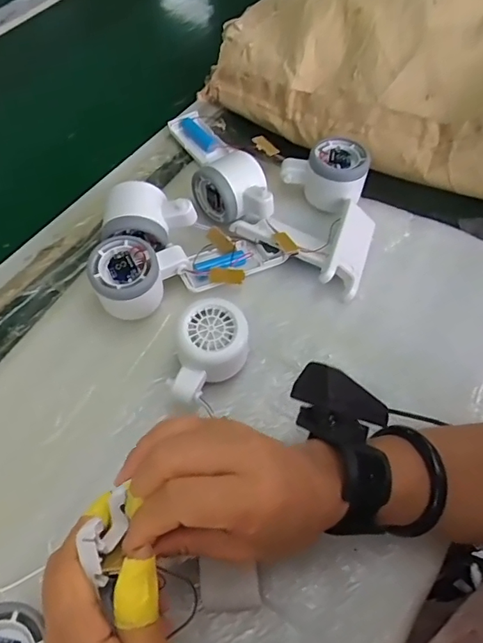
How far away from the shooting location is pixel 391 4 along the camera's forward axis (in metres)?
0.499

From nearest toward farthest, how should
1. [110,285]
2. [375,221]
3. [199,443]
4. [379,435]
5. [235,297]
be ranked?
1. [199,443]
2. [379,435]
3. [110,285]
4. [235,297]
5. [375,221]

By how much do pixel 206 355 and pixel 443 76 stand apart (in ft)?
1.210

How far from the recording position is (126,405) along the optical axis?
40.0 cm

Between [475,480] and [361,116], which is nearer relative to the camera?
[475,480]

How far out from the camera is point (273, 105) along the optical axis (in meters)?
0.536

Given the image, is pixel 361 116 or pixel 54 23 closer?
pixel 361 116

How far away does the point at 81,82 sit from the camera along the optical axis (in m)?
0.678

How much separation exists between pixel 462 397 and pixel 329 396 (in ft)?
0.593

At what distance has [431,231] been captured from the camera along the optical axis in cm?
50.1

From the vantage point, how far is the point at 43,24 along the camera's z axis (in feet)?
2.233

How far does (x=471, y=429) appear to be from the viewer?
36.2 centimetres

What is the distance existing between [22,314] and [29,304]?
0.036 feet

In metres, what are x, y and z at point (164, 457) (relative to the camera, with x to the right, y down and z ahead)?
(-0.039, 0.068, 0.243)

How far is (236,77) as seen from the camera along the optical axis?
0.533 meters

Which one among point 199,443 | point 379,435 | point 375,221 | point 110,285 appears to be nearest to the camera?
point 199,443

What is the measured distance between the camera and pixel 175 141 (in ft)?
1.811

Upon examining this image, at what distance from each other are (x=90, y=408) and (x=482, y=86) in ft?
1.515

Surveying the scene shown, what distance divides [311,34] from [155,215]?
10.60 inches

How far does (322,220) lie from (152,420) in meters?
0.264

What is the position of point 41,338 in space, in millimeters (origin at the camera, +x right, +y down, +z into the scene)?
(-175, 15, 424)

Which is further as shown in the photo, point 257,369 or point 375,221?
point 375,221

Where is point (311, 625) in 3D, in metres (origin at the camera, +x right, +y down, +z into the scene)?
(0.047, 0.202, 0.330)
